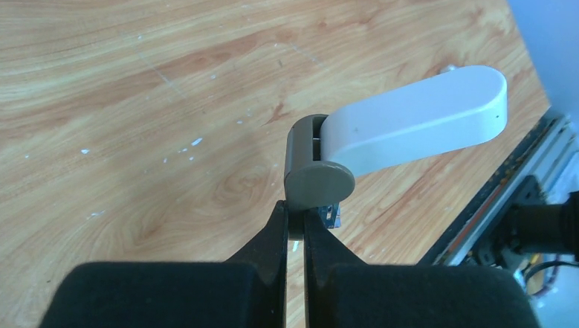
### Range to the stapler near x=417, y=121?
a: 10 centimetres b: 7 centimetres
a

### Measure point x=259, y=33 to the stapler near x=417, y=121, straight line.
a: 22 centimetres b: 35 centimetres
a

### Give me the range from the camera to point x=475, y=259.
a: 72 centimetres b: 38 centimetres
b

